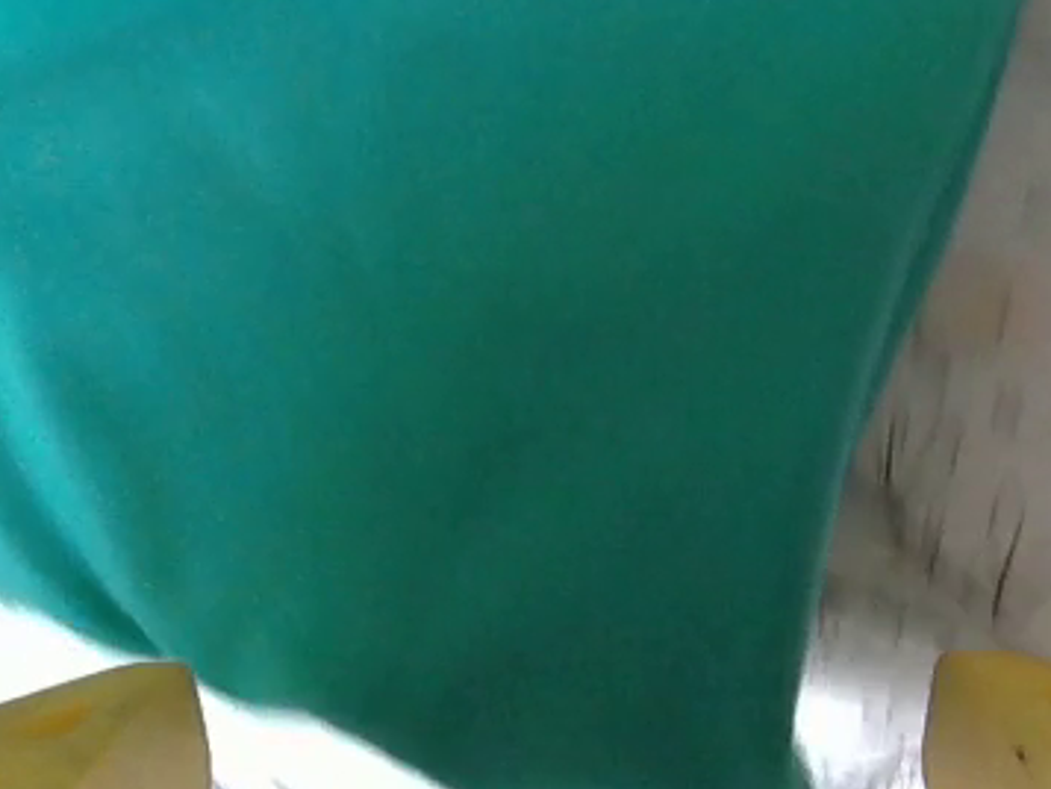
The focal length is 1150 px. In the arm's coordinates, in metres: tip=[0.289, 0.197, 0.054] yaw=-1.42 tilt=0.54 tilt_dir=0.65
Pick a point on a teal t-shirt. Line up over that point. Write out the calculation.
Teal t-shirt: at (298, 89)
Going straight down, the gripper lands at: (633, 627)
Error right in the image ~ -0.035 m
Error up in the image ~ 0.057 m
Image right, in the arm's axes = (cos(yaw), sin(yaw)) = (cos(-1.42), sin(-1.42)) = (0.150, -0.989)
Image up, in the arm's axes = (-sin(yaw), cos(yaw)) = (0.989, 0.150)
Move = error right * image right + error up * image up = -0.035 * (0.150, -0.989) + 0.057 * (0.989, 0.150) = (0.051, 0.043) m
Target = tip + move = (0.289, 0.197) + (0.051, 0.043) = (0.340, 0.240) m
Length of the move = sqrt(0.051**2 + 0.043**2) = 0.067 m
Lined up already (within 0.02 m)? 0.067 >= 0.02, so no
